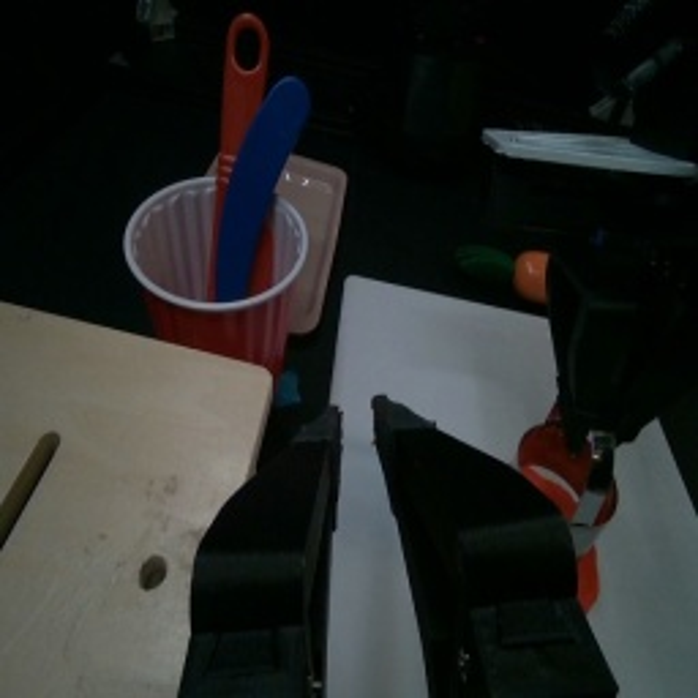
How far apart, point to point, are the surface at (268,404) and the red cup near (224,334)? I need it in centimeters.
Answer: 5.0 cm
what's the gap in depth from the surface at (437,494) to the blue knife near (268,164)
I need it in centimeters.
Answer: 17.3 cm
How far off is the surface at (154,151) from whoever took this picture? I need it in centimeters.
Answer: 47.0 cm
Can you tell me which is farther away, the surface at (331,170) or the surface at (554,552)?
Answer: the surface at (331,170)
